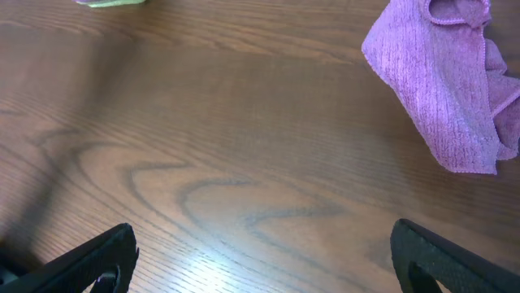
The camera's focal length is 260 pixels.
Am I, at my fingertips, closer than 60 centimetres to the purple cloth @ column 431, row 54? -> yes
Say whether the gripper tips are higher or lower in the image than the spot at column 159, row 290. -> higher
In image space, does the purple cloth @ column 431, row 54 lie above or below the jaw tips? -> above
